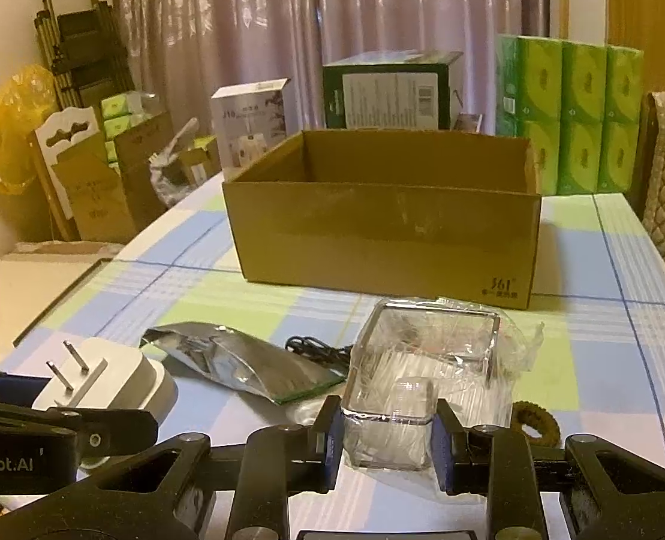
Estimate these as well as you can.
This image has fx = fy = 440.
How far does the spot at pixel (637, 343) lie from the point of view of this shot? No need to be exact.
36 centimeters.

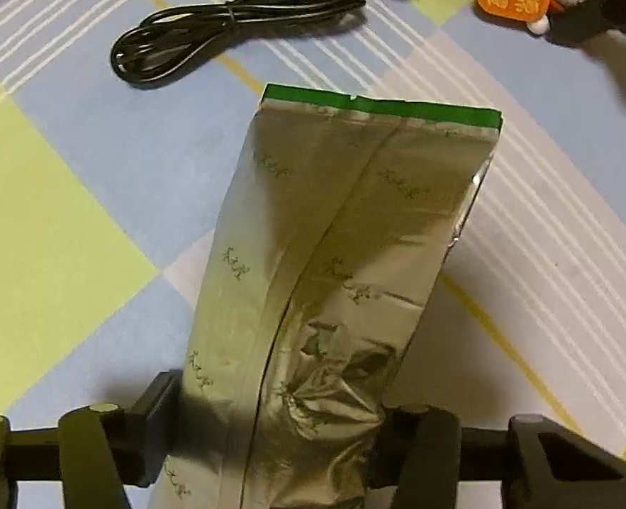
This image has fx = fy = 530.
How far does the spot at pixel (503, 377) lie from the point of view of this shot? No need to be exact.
18 centimeters.

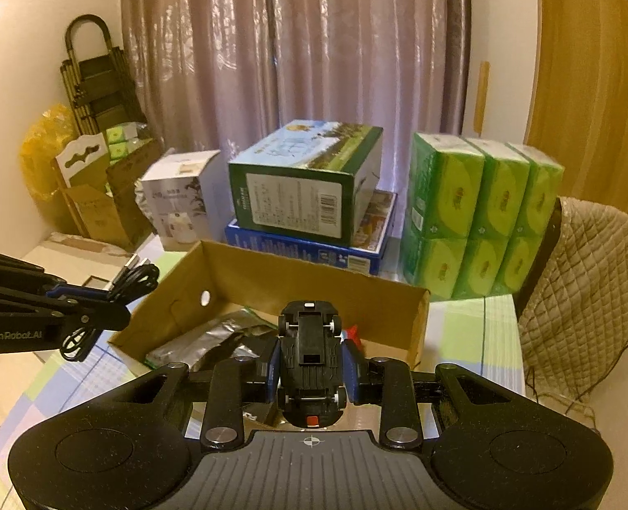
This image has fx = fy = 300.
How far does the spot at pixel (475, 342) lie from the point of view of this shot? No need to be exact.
43 centimeters.

